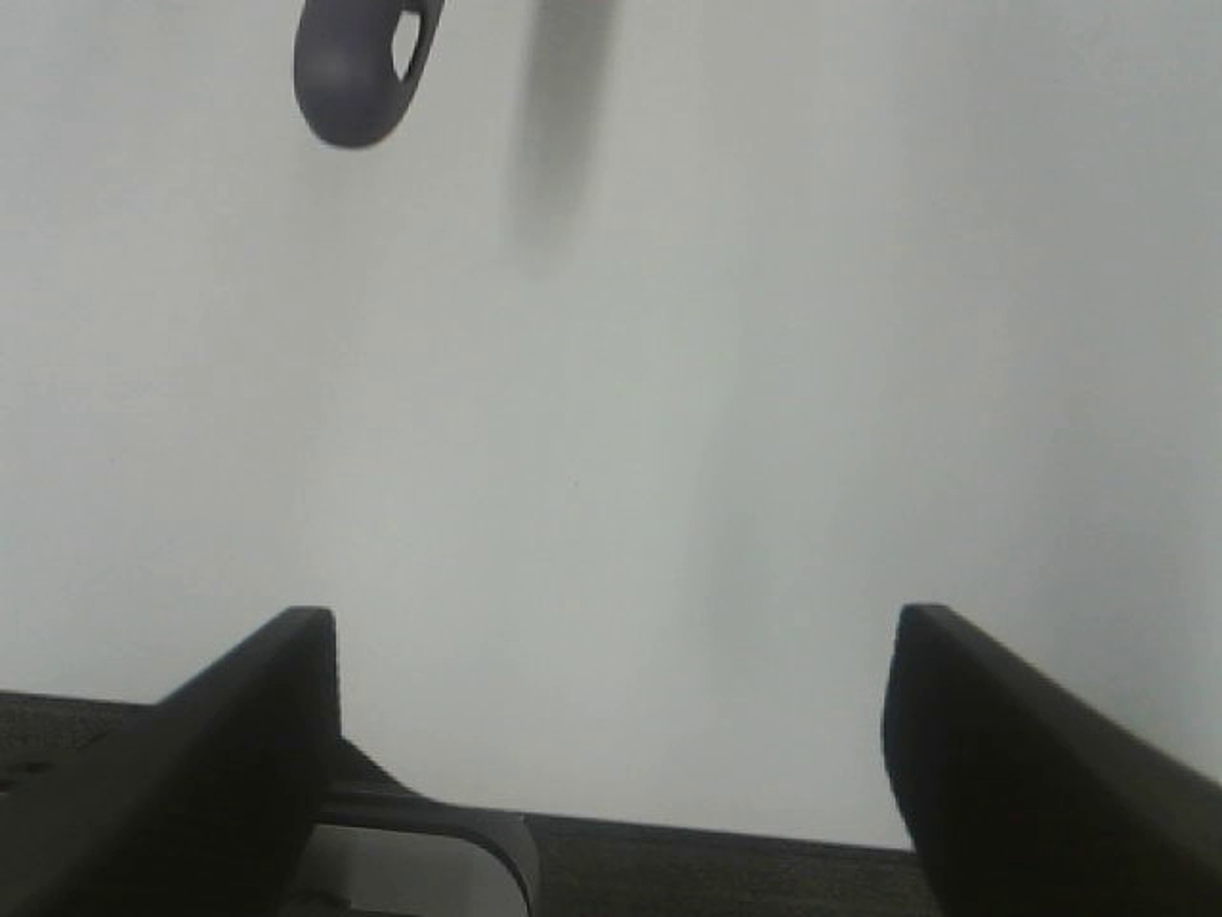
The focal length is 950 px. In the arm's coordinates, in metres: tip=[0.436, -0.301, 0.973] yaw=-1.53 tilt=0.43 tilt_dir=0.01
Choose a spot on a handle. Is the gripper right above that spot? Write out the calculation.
Handle: at (354, 96)
Where the gripper would land: (585, 548)
Offset right in the picture ≈ -0.059 m
Offset up in the picture ≈ 0.116 m
Picture right, in the arm's axes = (cos(yaw), sin(yaw)) = (cos(-1.53), sin(-1.53)) = (0.041, -0.999)
Picture up, in the arm's axes = (-sin(yaw), cos(yaw)) = (0.999, 0.041)
Move = offset right × picture right + offset up × picture up = -0.059 × (0.041, -0.999) + 0.116 × (0.999, 0.041) = (0.113, 0.064) m
New position = tip + move = (0.436, -0.301) + (0.113, 0.064) = (0.549, -0.237) m
Length of the move = √(0.113² + 0.064²) = 0.130 m
Lined up (within 0.02 m)? 0.130 ≥ 0.02, so no
